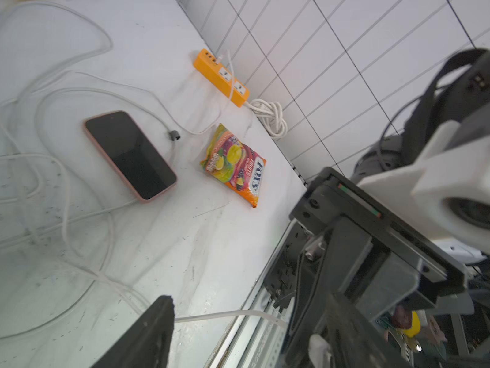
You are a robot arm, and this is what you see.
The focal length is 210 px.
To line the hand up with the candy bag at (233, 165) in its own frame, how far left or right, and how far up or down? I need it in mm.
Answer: 13 mm to the left; 77 mm down
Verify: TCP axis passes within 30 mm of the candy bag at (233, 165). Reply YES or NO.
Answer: NO
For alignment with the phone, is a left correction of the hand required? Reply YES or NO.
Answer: YES
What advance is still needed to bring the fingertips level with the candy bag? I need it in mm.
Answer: 345 mm
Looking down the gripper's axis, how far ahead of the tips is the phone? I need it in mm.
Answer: 245 mm
